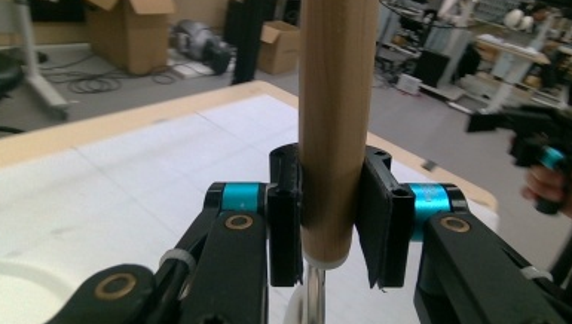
Determine whether the wooden handle located at x=335, y=112 is positioned farther from the camera than the point at x=122, y=211. Format: JSON
Answer:
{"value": false}
Which has the larger distance to the camera, the point at x=421, y=8 or the point at x=568, y=133? Format: JSON
Answer:
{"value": "point at x=421, y=8"}
Which is nearer to the camera, would you say: the point at x=482, y=153 or the point at x=248, y=110? Format: JSON
Answer:
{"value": "point at x=248, y=110"}
What's farther from the viewpoint: the point at x=458, y=86 or the point at x=346, y=237? Format: JSON
Answer:
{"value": "point at x=458, y=86"}
Could you work out the distance between the wooden handle located at x=335, y=112 and the point at x=122, y=211? Use cm. Round it. Format: JSON
Answer:
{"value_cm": 34}
